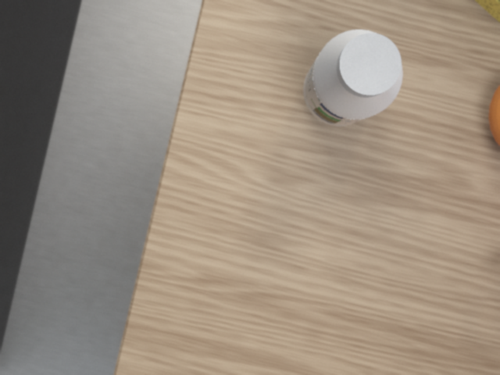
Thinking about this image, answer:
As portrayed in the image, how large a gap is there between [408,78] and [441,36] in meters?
0.03

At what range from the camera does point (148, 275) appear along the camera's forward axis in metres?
0.46

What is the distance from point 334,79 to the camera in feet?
1.18

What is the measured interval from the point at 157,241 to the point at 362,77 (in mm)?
190

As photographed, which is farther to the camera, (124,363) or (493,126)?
(124,363)

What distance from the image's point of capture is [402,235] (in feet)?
1.51

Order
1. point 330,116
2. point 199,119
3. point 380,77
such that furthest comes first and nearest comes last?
1. point 199,119
2. point 330,116
3. point 380,77

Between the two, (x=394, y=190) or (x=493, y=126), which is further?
(x=394, y=190)

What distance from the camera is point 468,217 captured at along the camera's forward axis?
1.514ft

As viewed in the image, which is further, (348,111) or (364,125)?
(364,125)

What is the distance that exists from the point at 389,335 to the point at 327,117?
6.05 inches

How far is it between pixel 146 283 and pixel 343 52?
0.21 meters

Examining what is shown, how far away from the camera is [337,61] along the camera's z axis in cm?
35.2

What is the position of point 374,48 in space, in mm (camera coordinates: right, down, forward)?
(60, -67, 339)

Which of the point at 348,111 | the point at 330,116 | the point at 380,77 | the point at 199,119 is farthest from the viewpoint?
the point at 199,119

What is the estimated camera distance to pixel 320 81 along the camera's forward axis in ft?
1.22

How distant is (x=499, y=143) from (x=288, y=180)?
134 millimetres

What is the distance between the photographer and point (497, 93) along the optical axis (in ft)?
1.41

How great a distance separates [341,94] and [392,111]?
0.11 meters

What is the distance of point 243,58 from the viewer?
45.8 centimetres

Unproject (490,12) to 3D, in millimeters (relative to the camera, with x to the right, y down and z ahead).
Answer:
(156, -113, 453)

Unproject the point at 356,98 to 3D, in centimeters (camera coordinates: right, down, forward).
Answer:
(5.5, -4.6, 35.8)

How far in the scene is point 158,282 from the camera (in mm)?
463
